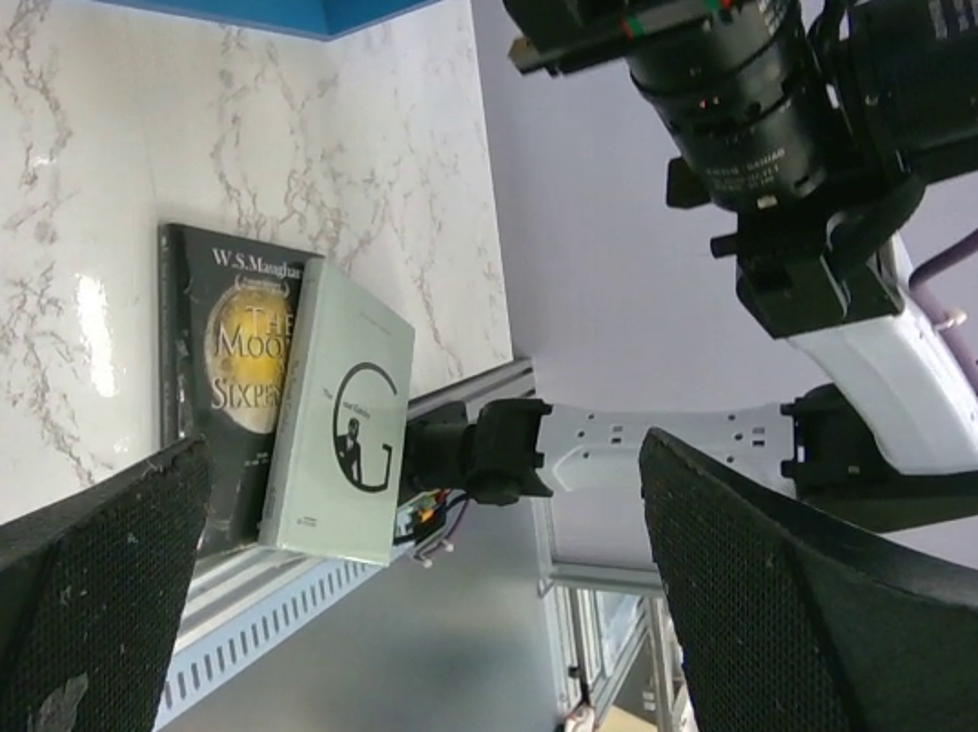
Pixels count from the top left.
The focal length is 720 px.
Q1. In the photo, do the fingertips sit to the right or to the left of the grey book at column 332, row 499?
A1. right

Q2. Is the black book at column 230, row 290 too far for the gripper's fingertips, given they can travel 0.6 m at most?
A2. No

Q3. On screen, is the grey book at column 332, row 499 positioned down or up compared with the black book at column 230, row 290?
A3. down

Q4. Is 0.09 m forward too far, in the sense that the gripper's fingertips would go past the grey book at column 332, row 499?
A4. No

